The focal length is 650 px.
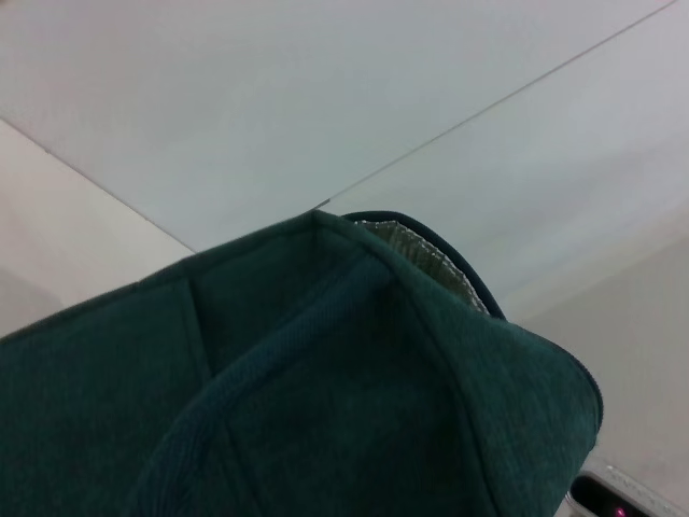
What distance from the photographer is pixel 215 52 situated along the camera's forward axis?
1.462ft

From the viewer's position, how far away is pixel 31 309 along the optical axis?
0.359 meters

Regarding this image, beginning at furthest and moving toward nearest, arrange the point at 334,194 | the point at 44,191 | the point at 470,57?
the point at 334,194, the point at 470,57, the point at 44,191

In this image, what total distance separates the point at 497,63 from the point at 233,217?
0.926 feet

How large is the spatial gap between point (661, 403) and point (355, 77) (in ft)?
4.298

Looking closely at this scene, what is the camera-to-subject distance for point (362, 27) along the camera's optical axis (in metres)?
0.484

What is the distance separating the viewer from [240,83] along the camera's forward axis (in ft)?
1.576

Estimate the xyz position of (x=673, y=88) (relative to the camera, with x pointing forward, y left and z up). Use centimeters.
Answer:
(79.7, -40.4, 20.9)

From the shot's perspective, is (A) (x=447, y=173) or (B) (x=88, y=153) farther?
(A) (x=447, y=173)

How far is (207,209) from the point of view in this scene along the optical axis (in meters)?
0.599

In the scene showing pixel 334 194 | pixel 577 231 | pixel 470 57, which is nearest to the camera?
pixel 470 57

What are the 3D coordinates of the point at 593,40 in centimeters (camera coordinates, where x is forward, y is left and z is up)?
(63.3, -24.5, 21.2)

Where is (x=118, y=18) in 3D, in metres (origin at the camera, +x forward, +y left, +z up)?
(0.393, 0.130, 0.145)

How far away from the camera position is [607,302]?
1578 mm

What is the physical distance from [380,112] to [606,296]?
118.6 cm

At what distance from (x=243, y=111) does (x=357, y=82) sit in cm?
9.8

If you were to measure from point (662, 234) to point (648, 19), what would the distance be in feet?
2.890

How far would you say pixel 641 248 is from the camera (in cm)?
144.1

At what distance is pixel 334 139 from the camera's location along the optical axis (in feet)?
1.932

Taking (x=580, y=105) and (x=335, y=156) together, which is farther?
(x=580, y=105)

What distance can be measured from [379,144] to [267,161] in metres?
0.117

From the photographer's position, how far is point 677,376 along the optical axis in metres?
1.515

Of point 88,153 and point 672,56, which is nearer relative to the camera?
point 88,153
